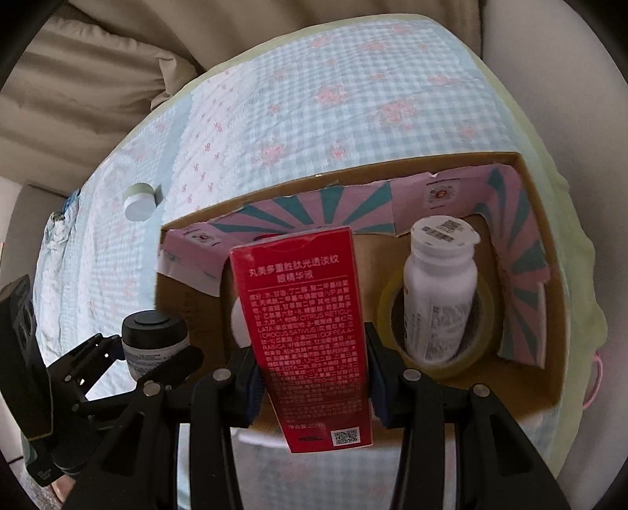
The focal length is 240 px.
does the camera sit more than 2.1 in from the white bottle at column 440, row 290
Yep
does the camera sit more than 2 in from the tall red carton at column 304, row 337
Yep
does the camera sit more than 20 in from the spot at pixel column 328, row 165
Nope
does the camera sit more than 5 in from the spot at pixel column 180, row 407
Nope
does the camera sit more than 9 in from the spot at pixel column 495, row 332
Nope
does the camera sit more than 7 in from the spot at pixel column 289, row 433
Nope
